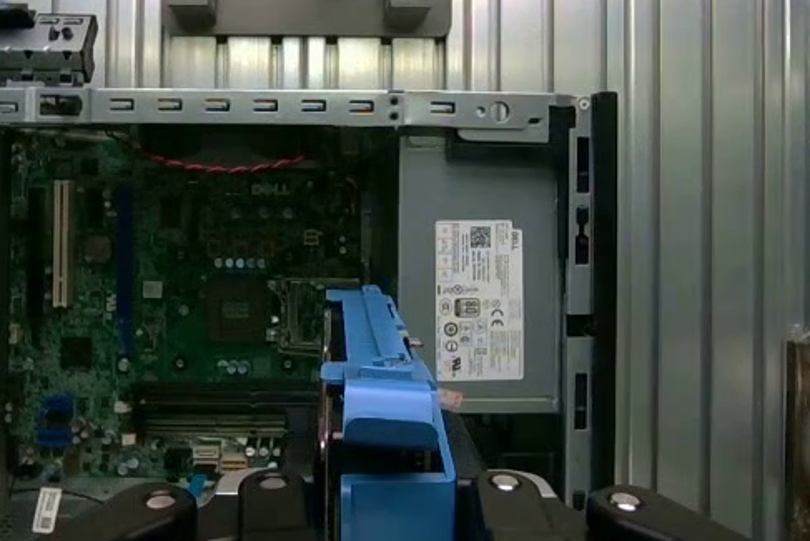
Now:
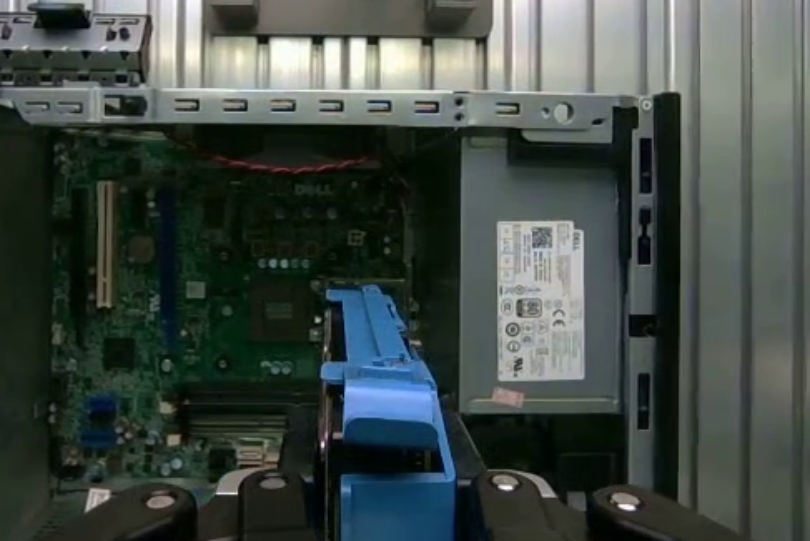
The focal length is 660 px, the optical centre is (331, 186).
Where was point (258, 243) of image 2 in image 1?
[214, 243]
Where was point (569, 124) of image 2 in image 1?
[505, 123]
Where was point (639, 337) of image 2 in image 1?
[577, 336]
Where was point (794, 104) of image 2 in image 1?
[754, 103]
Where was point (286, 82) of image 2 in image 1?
[245, 81]
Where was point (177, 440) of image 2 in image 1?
[132, 439]
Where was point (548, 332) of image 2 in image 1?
[486, 331]
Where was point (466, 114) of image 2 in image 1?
[401, 113]
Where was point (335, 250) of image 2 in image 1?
[291, 250]
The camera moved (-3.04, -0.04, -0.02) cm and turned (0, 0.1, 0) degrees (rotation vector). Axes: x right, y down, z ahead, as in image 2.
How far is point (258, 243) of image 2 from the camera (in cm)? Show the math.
Same point in image 1: (214, 243)
Lens distortion: small
Corrected for the turn = (214, 243) rotated by (0, -0.1, 0) degrees = (213, 243)
Disparity in x = 213 - 258 = -45 px
Pixels from centre = 213 - 331 = -118 px
Depth = (focal length · move right - pixels from centre · move ahead) / disparity = (660 · (-3.04) - (-118) · (-0.02)) / (-45) = (-2006.4 - 2.36) / (-45) = -2008.76 / (-45) = 44.6 cm
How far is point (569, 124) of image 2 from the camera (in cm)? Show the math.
Same point in image 1: (505, 123)
Lens distortion: small
Corrected for the turn = (505, 123) rotated by (0, -0.1, 0) degrees = (504, 123)
Disparity in x = 504 - 569 = -65 px
Pixels from centre = 504 - 331 = 173 px
Depth = (focal length · move right - pixels from centre · move ahead) / disparity = (660 · (-3.04) - 173 · (-0.02)) / (-65) = (-2006.4 - (-3.46)) / (-65) = -2002.94 / (-65) = 30.8 cm
